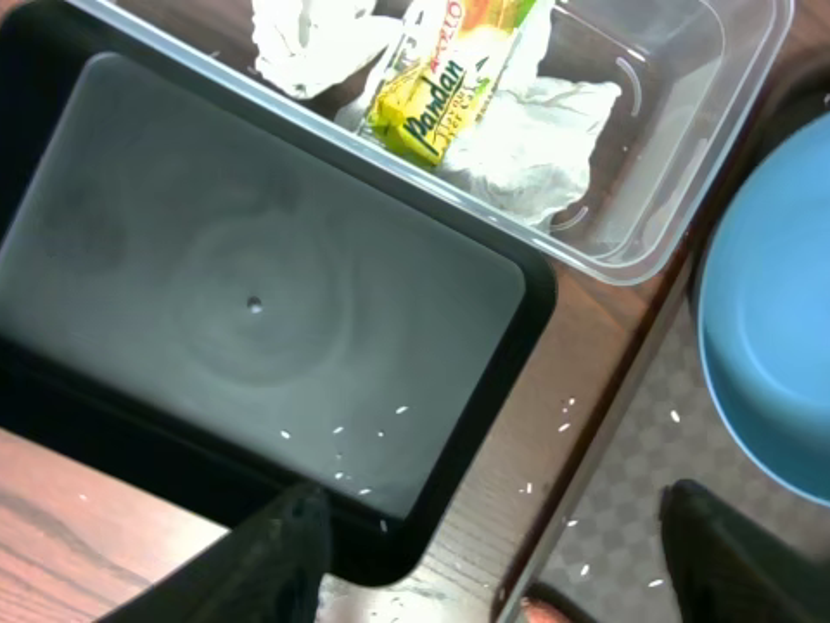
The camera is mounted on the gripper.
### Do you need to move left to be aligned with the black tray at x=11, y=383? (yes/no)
yes

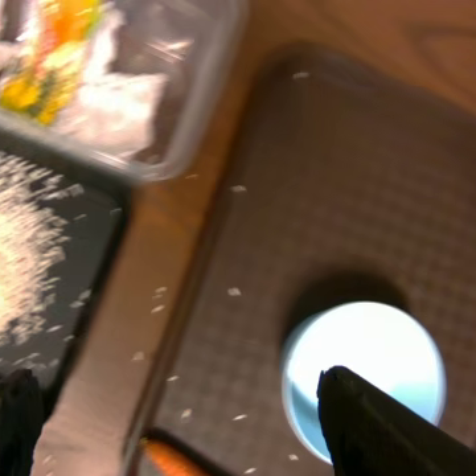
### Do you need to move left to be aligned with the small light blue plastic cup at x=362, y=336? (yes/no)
no

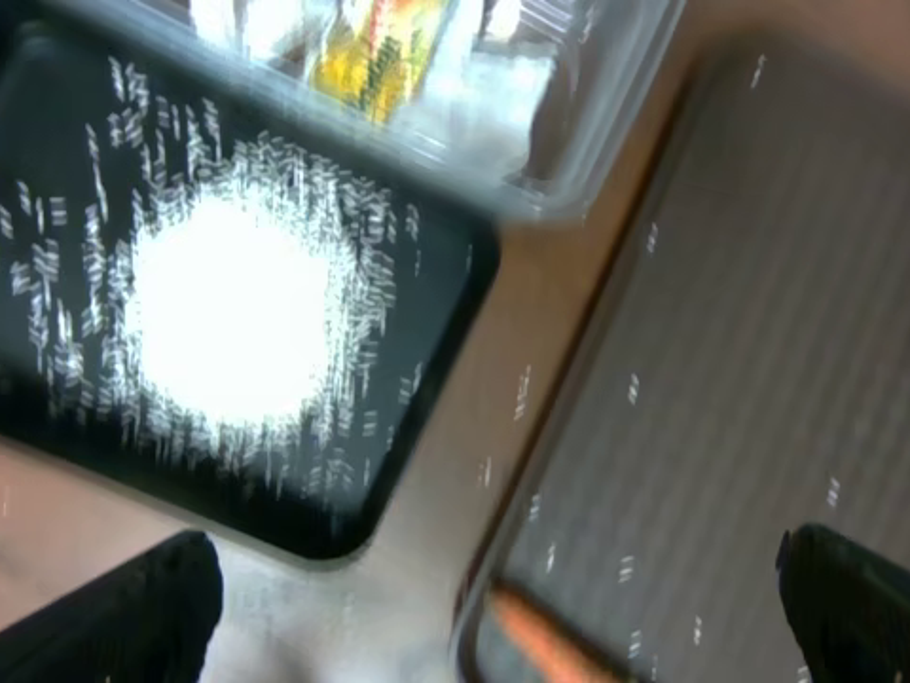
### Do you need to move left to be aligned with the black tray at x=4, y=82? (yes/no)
yes

